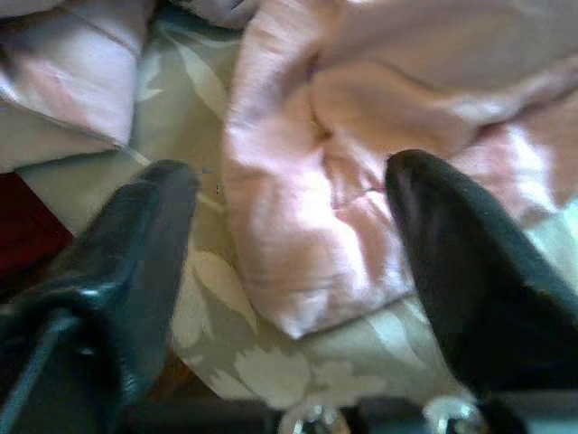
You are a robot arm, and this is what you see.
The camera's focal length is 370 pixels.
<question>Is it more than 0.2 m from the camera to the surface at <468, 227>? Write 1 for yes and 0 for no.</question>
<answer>0</answer>
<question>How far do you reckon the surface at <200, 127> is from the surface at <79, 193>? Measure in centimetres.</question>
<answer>6.6 cm</answer>
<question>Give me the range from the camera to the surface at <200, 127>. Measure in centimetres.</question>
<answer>14.2 cm</answer>
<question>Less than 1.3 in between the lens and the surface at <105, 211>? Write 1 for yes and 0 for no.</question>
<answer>0</answer>
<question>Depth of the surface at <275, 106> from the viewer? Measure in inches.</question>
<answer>4.6 in</answer>
